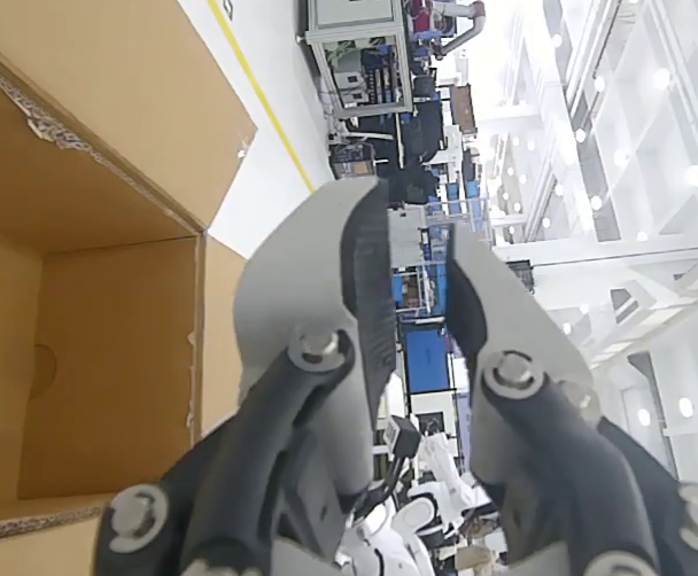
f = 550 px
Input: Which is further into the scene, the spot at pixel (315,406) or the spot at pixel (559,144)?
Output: The spot at pixel (559,144)
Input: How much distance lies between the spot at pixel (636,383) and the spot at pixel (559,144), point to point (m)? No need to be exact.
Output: ~3.3 metres
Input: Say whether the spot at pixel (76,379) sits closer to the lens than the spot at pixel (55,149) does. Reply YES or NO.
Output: NO
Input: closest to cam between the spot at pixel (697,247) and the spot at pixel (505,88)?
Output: The spot at pixel (697,247)
